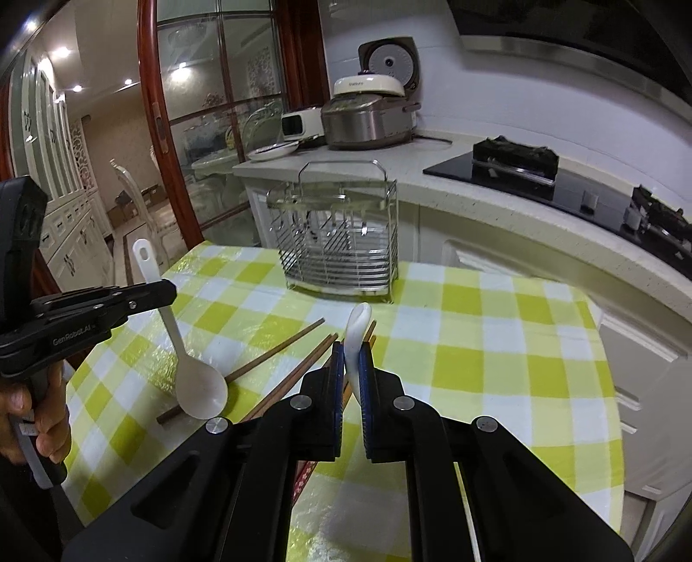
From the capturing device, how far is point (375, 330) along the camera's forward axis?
12.55 inches

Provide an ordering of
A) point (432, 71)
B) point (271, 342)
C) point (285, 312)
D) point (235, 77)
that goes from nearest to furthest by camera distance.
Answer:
point (271, 342), point (285, 312), point (432, 71), point (235, 77)

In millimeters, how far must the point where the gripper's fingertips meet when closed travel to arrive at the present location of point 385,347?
177

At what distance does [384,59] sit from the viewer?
29.51 inches

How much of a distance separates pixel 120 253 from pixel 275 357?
389.7 cm

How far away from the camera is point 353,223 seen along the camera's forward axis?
284 millimetres

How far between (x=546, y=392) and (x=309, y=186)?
38.4 cm

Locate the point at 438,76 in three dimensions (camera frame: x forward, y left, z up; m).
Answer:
(0.722, -0.335, 0.778)

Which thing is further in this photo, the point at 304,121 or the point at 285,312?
the point at 304,121

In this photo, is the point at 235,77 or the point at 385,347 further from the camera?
the point at 235,77

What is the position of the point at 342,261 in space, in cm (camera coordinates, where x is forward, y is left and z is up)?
(33.5, 0.7, 3.1)

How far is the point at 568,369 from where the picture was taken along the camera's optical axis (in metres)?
0.224

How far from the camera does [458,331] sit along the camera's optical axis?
11.86 inches

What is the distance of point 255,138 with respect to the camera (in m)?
1.074

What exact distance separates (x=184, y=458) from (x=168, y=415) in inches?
10.67

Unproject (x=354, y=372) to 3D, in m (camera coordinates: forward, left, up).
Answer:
(0.122, -0.003, -0.041)

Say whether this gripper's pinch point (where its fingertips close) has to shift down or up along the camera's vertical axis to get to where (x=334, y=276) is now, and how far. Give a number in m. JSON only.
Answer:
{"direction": "up", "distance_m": 0.048}

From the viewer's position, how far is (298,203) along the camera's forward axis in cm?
28.1

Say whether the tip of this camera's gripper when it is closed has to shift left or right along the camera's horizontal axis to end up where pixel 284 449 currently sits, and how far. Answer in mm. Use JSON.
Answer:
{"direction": "left", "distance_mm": 18}

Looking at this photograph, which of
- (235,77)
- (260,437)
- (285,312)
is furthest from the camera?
(235,77)

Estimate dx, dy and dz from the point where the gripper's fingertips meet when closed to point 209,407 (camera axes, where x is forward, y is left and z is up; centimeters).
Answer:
(9.8, 14.4, -8.9)

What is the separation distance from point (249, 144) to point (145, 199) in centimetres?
494.4

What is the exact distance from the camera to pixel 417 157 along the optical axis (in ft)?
2.077

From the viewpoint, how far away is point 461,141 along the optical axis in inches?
32.37

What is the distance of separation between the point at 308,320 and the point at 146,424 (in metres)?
0.259

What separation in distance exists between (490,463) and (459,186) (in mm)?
464
